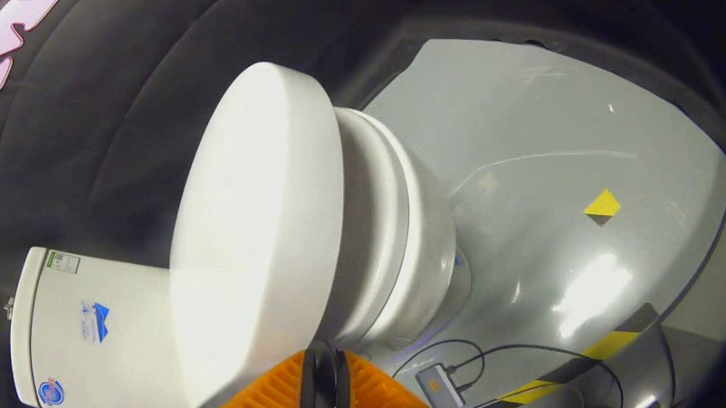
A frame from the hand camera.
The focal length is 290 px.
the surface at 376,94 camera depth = 43.3 in.
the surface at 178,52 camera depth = 22.5 in.
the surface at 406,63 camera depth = 42.3 in.
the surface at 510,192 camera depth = 22.2 in.
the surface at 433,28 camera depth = 34.7 in.
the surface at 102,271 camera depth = 14.0 in.
